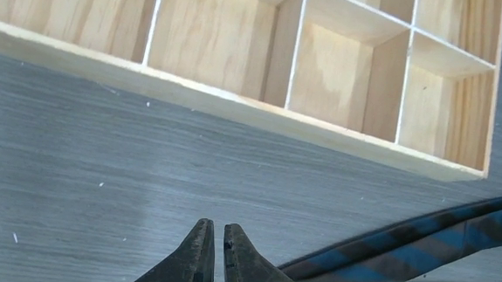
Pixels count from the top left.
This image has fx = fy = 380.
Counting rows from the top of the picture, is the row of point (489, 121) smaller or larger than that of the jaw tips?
Smaller.
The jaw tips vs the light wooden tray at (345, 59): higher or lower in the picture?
Lower.
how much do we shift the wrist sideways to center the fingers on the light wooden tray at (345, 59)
Right: 12.0 cm.
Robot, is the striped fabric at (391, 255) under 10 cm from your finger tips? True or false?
False.
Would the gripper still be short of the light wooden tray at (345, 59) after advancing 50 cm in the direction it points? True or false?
False.
